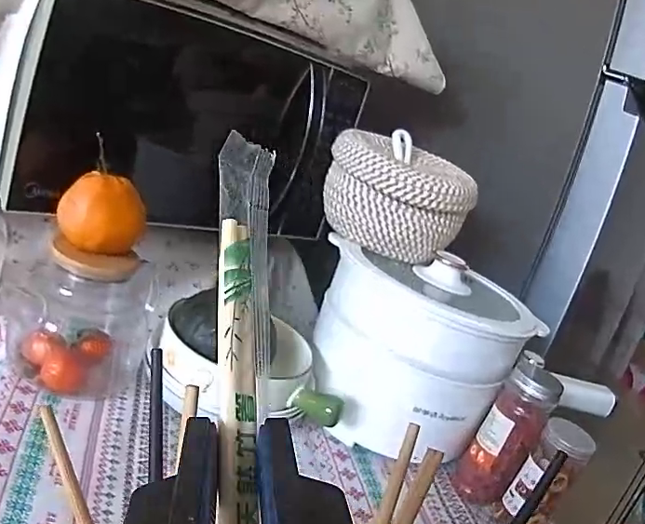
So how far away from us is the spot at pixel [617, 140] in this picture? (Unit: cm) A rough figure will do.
Around 72 cm
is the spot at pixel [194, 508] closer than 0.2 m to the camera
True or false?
True
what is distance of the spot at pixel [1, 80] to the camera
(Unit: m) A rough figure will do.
Around 0.51 m
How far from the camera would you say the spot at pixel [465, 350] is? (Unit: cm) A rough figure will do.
Around 53 cm
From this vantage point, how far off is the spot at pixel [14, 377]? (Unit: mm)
Around 468 mm
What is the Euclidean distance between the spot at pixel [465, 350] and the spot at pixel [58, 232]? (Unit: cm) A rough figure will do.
Around 40 cm
